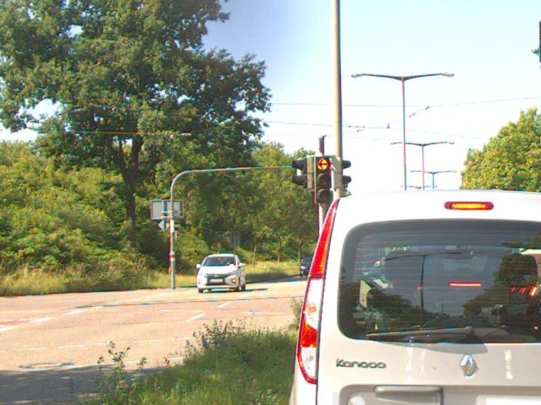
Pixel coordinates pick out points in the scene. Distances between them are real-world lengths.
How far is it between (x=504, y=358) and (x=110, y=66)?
65238mm

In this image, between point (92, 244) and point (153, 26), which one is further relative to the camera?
point (153, 26)

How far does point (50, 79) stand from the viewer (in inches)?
2771

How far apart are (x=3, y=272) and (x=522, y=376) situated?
149 ft

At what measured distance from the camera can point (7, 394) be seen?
13.8 metres

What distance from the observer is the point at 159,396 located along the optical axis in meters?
9.85

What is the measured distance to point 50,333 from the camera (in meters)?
25.8

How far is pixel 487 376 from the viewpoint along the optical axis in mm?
5221

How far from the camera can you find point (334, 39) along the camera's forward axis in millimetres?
24080

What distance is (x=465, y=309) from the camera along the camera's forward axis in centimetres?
593

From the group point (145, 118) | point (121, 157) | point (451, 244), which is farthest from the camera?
point (121, 157)

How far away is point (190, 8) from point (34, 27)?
32.8 ft

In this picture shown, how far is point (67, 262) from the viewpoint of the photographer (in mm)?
52558

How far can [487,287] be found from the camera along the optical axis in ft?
17.2

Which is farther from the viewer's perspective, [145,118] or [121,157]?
[121,157]

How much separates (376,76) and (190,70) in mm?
21083

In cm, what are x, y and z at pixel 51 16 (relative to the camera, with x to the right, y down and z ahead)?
(-1299, -1060, 7274)

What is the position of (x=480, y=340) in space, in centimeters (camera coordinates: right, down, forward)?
(95, 60, 518)

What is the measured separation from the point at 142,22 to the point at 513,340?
68.5 metres

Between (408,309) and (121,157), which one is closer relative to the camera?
(408,309)

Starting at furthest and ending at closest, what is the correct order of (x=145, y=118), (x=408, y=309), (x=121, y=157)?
1. (x=121, y=157)
2. (x=145, y=118)
3. (x=408, y=309)

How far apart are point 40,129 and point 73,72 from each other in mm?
4238

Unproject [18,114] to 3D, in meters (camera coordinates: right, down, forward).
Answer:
(-14.83, -4.97, 72.25)
